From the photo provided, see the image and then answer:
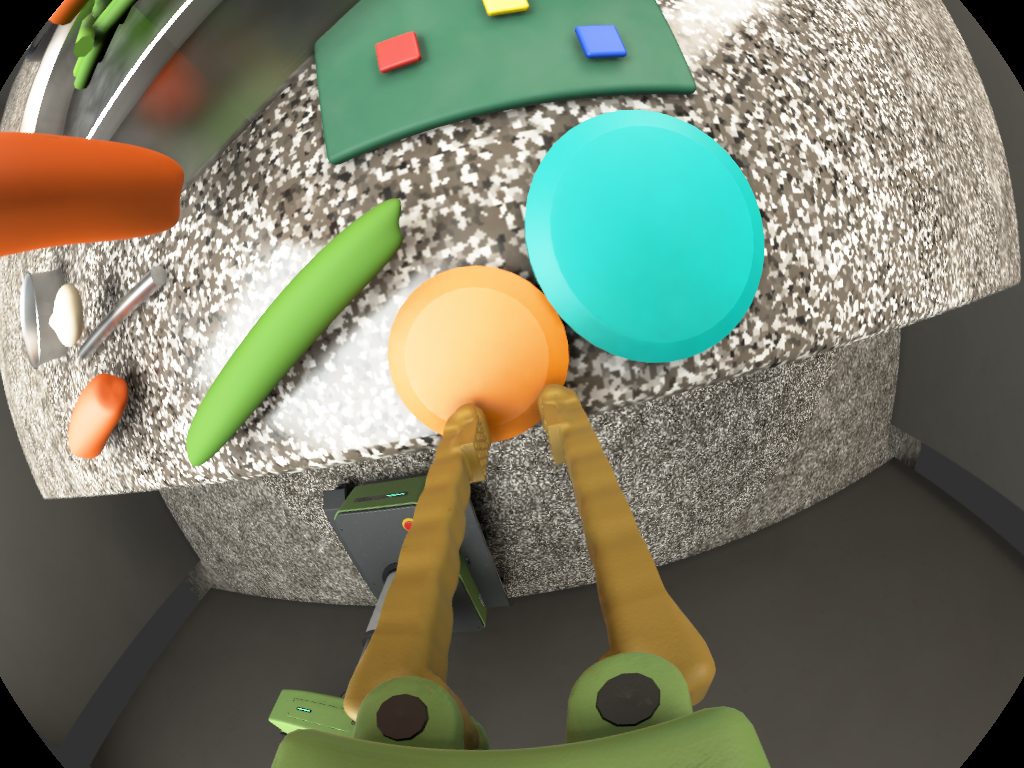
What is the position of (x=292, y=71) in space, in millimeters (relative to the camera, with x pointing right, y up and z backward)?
(-129, 183, -121)

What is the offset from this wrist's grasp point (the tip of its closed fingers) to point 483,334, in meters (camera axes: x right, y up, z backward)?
(-0.014, 0.041, 0.008)

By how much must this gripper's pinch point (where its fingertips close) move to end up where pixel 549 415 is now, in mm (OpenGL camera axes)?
(14, 5, 28)

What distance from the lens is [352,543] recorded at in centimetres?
92.5

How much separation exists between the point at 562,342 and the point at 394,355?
0.082 metres

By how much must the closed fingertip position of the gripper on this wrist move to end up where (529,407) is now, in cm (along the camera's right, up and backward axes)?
(0.8, 0.6, -0.2)

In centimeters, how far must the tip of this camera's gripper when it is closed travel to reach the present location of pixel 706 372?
11.1

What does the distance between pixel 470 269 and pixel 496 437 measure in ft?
0.278

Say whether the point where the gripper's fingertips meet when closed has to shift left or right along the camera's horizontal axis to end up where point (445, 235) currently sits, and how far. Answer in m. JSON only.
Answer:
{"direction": "left", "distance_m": 0.033}

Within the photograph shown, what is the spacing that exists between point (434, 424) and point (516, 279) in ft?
0.274

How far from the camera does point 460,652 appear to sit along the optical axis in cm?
105.4

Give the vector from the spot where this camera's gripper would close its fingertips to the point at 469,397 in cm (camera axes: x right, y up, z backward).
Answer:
(-2.2, 1.1, -0.1)

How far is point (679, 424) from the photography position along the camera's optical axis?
1.051 meters

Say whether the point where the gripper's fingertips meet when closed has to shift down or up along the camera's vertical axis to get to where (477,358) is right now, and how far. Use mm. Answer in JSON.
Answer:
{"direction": "up", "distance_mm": 30}

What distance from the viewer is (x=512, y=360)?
0.168 meters

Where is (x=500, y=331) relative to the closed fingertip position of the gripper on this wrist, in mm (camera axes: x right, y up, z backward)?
(-6, 42, 9)

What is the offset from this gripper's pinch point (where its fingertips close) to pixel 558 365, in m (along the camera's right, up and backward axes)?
(0.021, 0.026, 0.003)

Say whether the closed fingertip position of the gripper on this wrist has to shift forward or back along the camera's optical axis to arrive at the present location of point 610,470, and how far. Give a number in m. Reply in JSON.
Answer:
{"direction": "back", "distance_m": 0.075}

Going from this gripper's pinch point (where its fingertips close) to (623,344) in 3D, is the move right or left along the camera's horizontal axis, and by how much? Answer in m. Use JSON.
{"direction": "right", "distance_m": 0.052}

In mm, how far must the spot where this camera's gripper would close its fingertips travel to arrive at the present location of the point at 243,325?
175
